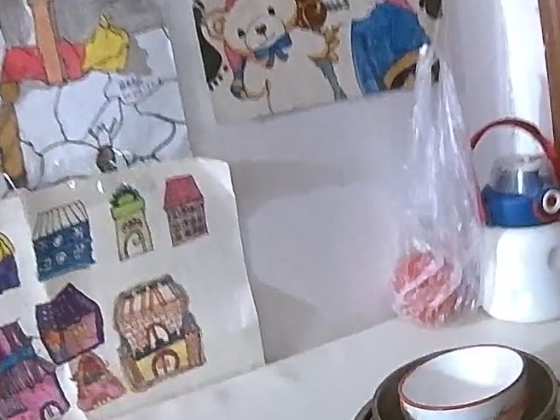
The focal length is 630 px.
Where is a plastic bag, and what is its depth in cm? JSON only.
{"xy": [435, 279], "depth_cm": 63.7}
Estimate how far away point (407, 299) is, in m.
0.65
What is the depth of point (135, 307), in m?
0.58
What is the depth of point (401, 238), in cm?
67.5
